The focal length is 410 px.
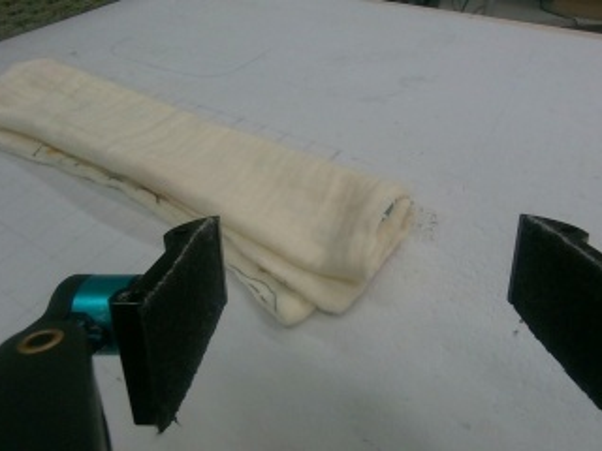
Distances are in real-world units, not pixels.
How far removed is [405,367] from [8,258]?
0.193 m

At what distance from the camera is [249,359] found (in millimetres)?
158

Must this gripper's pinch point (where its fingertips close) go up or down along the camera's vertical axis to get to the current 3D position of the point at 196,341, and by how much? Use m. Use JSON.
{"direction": "down", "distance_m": 0.018}

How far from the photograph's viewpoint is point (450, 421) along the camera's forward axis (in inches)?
5.31

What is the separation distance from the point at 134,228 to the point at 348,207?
11.1 centimetres

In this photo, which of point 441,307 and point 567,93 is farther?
point 567,93

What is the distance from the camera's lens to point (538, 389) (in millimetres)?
139

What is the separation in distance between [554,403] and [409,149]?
15.6 cm

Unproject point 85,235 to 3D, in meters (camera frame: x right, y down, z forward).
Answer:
(-0.109, 0.005, 0.213)

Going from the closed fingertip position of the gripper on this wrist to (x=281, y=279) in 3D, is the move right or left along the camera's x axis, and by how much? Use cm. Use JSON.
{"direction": "left", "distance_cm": 2.4}

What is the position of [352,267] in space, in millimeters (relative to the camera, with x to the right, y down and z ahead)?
(21, 17, 162)

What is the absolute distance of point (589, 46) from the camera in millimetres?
335

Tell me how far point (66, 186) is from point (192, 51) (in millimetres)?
192

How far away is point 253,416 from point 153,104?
207mm

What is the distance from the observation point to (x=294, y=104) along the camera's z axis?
294 millimetres

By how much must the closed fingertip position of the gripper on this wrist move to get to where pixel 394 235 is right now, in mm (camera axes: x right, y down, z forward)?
(28, -2, 75)

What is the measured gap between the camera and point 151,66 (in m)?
0.358

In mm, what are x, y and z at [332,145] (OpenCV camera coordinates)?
(20, -50, 255)

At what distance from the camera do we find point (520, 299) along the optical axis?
9.5 centimetres

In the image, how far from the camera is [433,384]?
0.474ft

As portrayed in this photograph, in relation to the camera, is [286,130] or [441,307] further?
[286,130]

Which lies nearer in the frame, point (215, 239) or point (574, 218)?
point (215, 239)

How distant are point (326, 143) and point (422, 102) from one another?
8.3 cm

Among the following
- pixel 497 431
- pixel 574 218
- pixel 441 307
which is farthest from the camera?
pixel 574 218

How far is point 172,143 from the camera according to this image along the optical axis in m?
0.229

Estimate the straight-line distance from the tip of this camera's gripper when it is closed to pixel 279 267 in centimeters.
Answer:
7.0

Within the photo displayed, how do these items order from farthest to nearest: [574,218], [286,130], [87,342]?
[286,130], [574,218], [87,342]
